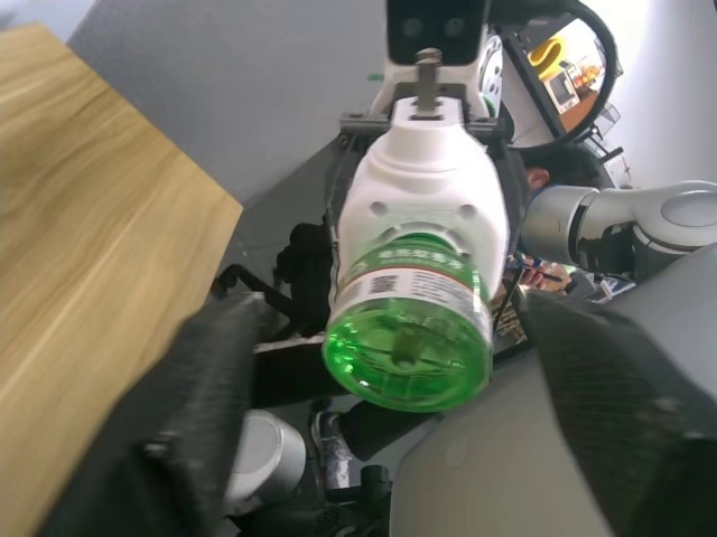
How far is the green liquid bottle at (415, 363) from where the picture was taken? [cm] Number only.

10.4

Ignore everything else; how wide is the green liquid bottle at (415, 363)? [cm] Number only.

3.6

